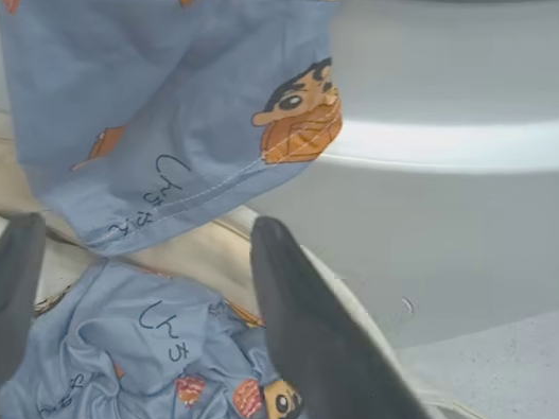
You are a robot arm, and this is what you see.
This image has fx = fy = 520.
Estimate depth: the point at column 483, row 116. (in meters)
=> Around 0.258 m.
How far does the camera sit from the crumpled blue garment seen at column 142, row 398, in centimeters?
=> That's 25.9 cm.
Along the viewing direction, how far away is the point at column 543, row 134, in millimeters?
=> Looks like 260 mm.
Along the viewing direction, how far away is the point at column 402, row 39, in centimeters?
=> It's 22.5 cm away.
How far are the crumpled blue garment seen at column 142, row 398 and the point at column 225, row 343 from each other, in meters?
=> About 0.050 m apart.
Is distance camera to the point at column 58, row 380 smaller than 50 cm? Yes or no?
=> yes
